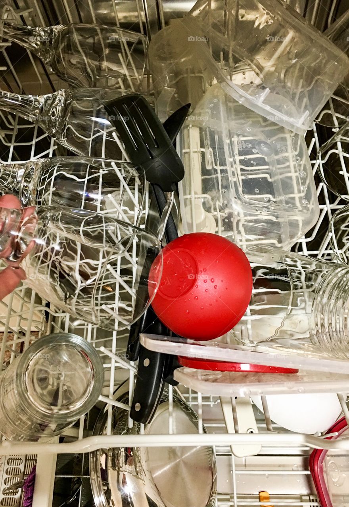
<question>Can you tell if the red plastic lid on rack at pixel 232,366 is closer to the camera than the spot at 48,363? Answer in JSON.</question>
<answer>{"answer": true}</answer>
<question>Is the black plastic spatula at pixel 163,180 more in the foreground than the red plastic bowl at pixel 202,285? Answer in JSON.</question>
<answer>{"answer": false}</answer>
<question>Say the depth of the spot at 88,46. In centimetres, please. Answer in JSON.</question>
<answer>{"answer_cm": 62.2}</answer>
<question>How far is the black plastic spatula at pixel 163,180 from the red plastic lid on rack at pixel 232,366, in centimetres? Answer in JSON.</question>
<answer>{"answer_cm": 21.2}</answer>
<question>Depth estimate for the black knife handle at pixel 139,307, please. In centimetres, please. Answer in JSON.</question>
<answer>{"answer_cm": 47.2}</answer>
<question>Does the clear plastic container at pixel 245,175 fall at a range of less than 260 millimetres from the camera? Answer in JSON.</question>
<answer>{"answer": false}</answer>
